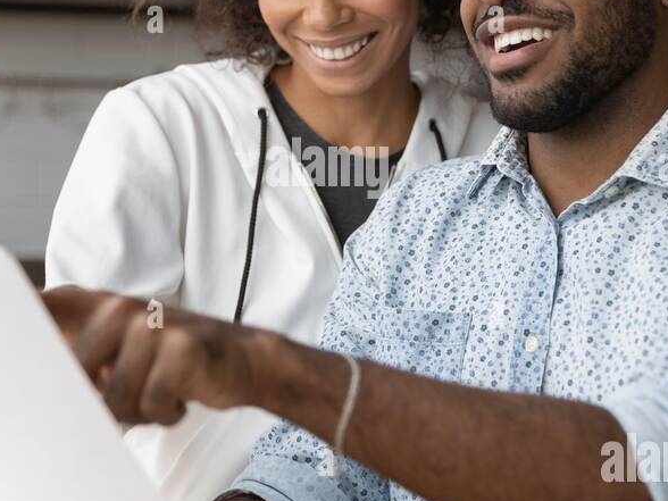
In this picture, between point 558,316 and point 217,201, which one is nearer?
point 558,316

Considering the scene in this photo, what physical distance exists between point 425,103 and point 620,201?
0.56m

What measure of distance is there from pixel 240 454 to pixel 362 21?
1.58ft

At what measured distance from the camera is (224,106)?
1686 millimetres

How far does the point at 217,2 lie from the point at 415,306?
0.70m

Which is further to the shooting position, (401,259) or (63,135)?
(63,135)

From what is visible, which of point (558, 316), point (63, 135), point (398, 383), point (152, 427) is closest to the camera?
point (398, 383)

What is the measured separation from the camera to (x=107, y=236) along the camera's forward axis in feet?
5.08

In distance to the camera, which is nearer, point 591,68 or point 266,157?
point 591,68

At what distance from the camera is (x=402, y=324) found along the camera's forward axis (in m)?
1.38

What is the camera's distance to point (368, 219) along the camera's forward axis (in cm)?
153

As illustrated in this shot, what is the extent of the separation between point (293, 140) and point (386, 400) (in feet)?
2.75

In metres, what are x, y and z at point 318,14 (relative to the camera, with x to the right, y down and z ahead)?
(-0.02, -0.25, 1.64)

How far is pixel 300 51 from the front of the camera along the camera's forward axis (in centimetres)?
170

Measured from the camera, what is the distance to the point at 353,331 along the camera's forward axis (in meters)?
1.41

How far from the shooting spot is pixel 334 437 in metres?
0.90

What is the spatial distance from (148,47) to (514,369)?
3064mm

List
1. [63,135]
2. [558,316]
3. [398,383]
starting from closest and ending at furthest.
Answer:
[398,383] < [558,316] < [63,135]

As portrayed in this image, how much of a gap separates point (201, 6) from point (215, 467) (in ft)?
2.22

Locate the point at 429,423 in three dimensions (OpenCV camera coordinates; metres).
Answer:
(0.06, 0.10, 0.91)

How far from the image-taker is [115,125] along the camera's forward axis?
63.6 inches

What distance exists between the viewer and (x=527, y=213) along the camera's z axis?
1345mm

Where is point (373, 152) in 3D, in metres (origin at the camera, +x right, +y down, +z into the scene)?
(0.04, -0.11, 1.75)
